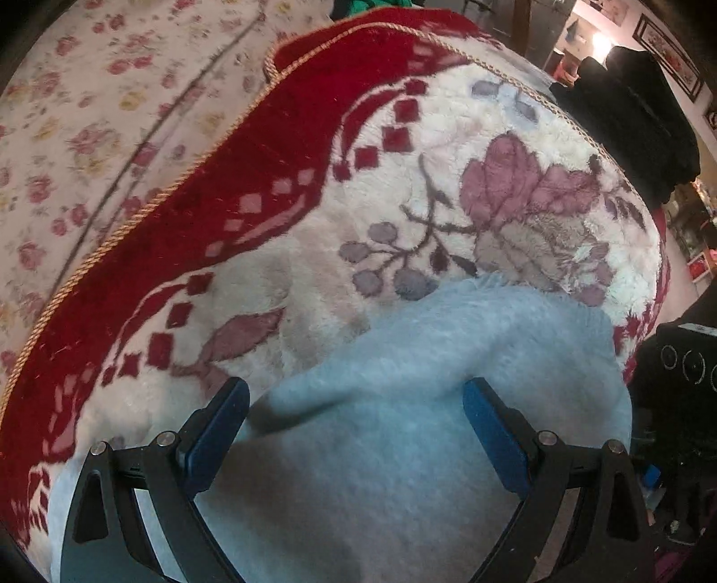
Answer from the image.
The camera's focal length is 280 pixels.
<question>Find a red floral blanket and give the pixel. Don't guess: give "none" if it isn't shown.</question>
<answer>403,180</answer>
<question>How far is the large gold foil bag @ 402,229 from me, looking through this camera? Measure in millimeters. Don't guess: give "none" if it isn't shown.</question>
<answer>none</answer>
